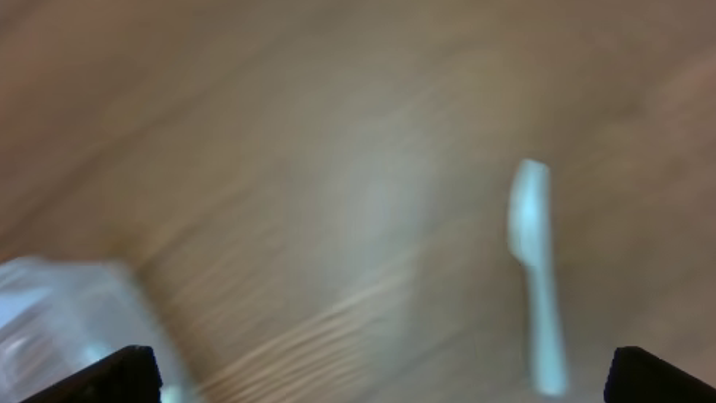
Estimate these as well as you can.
Input: What's the range from the camera to the surface at <556, 3>, in m?
Output: Depth: 0.355m.
Input: What's the range from the camera to the surface at <150, 12>, in m?
Output: Depth: 0.415m.
Input: What's the range from the camera to the surface at <379, 135>, in m?
Output: Depth: 0.377m.
Input: What's the range from the camera to the surface at <187, 120>, in m?
Output: Depth: 0.407m.
Input: What's the range from the camera to the surface at <5, 88>, in m?
Output: Depth: 0.440m.
Input: What's the range from the camera to the surface at <417, 329>, in m?
Output: Depth: 0.368m.
Input: How far is the surface at <86, 130> from me, looking through this camera, in m?
Output: About 0.424m from the camera.
